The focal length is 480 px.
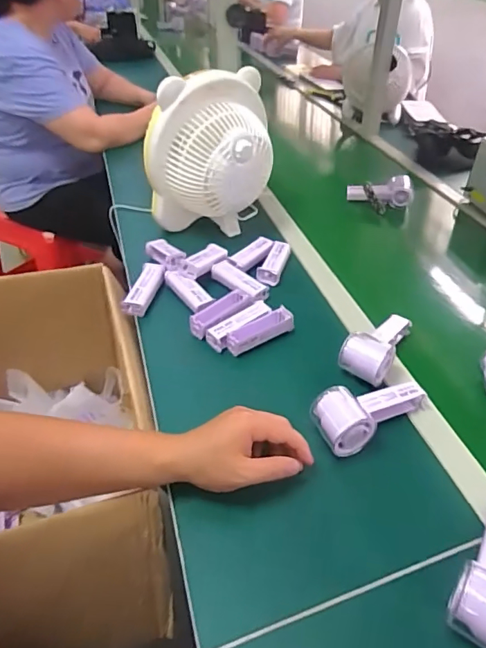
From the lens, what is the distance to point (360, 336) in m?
0.639

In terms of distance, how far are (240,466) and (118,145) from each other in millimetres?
1029

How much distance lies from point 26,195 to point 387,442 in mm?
1273

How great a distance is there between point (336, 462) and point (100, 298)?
49.9 cm

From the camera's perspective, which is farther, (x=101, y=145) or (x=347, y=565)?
(x=101, y=145)

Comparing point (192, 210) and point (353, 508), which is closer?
point (353, 508)

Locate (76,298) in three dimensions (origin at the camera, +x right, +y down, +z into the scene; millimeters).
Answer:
(-281, -48, 854)

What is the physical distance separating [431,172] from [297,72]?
1.080 m

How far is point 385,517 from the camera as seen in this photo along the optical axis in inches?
20.11

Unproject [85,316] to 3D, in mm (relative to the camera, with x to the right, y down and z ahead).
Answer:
(-273, -17, 879)

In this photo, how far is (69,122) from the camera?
1209 mm

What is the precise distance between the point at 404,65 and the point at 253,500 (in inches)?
55.09

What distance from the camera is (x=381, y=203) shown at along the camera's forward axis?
3.431ft

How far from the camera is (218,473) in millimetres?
494

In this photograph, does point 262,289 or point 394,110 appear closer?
point 262,289

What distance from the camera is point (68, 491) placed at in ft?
1.674

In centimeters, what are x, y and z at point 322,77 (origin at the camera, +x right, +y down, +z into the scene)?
(33.4, -102.8, 190.2)

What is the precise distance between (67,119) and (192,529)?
3.514 feet

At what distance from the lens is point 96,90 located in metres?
1.551

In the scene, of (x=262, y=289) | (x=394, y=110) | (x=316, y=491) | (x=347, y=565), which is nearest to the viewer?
(x=347, y=565)

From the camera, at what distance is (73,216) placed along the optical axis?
58.11 inches

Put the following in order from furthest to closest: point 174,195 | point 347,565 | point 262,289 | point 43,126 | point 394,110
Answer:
point 394,110
point 43,126
point 174,195
point 262,289
point 347,565

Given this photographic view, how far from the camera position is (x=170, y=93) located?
763mm
